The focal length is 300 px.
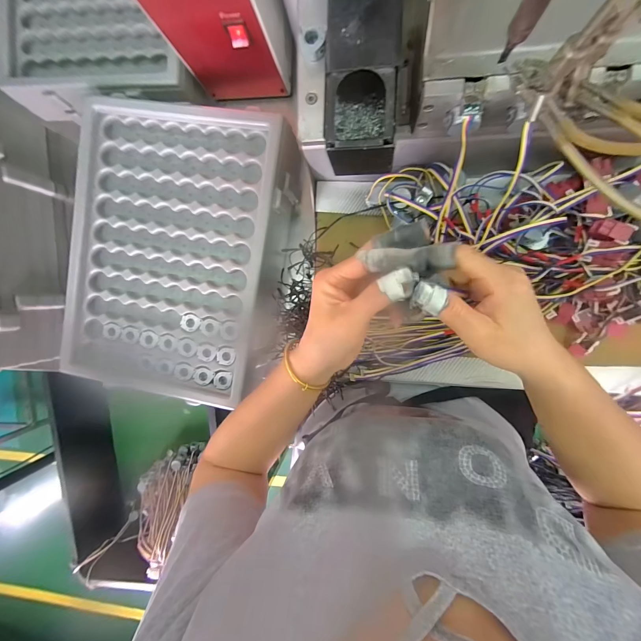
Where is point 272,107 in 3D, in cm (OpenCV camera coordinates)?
(-7.9, -34.6, 48.5)

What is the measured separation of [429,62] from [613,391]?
0.440 m

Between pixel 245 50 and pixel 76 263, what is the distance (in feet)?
1.200

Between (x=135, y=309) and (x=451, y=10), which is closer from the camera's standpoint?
(x=451, y=10)

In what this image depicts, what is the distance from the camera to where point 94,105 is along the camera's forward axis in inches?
16.25

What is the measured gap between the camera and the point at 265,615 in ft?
0.565

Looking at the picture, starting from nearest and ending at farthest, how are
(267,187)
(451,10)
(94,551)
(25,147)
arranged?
(451,10), (267,187), (25,147), (94,551)

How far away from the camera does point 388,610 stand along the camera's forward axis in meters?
0.166

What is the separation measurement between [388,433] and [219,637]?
164mm

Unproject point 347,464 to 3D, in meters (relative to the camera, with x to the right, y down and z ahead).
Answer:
(0.022, 0.114, 0.235)

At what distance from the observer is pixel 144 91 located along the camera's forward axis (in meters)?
0.423

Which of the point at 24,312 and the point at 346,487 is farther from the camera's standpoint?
the point at 24,312

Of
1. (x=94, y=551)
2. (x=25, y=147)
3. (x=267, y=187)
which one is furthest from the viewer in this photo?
(x=94, y=551)

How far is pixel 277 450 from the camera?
30.8cm

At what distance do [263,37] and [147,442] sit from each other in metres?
0.981

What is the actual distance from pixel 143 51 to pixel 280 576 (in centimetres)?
63.3

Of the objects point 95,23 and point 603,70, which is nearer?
point 603,70

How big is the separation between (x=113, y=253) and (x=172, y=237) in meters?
0.099

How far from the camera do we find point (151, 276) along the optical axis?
43.6cm

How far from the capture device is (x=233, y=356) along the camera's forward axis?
42.0cm

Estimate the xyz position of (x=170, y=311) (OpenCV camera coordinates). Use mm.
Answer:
(-219, -13, 435)

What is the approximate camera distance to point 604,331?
0.348 meters

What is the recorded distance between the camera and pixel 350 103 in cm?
27.3
